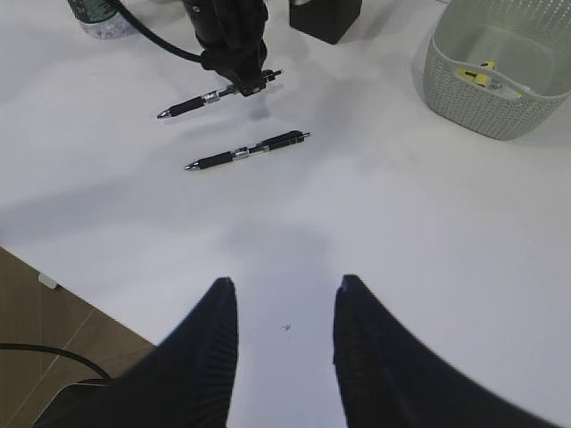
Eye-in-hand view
The separation between the fingertips and the basket at x=475, y=76 measures 42.7 centimetres.
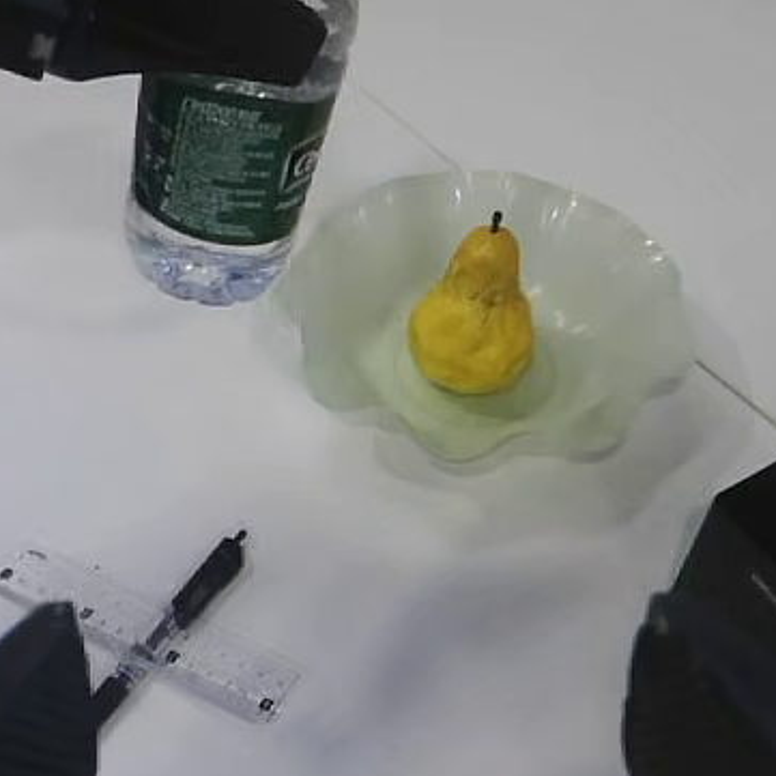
The separation between the fingertips and the dark green label at x=222, y=157 measures 22.2 centimetres.
